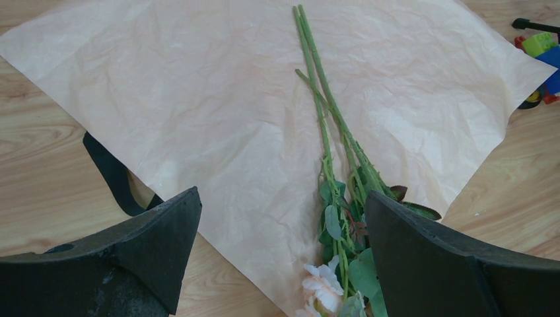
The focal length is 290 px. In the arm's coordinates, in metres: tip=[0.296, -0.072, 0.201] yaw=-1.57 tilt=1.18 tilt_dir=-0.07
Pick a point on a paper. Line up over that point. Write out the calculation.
Paper: pixel (168, 72)
Spot straight below the gripper: (254, 221)
Offset right in the picture ≈ -0.112 m
Offset up in the picture ≈ 0.170 m
Picture right, in the arm's axes = (cos(yaw), sin(yaw)) = (cos(-1.57), sin(-1.57)) = (0.001, -1.000)
Picture up, in the arm's axes = (-sin(yaw), cos(yaw)) = (1.000, 0.001)
Move = offset right * picture right + offset up * picture up = -0.112 * (0.001, -1.000) + 0.170 * (1.000, 0.001) = (0.170, 0.112) m
Target = tip + move = (0.296, -0.072) + (0.170, 0.112) = (0.466, 0.040) m
Length of the move = sqrt(0.170^2 + 0.112^2) = 0.204 m
Lined up to begin with (within 0.02 m)? 0.204 >= 0.02, so no
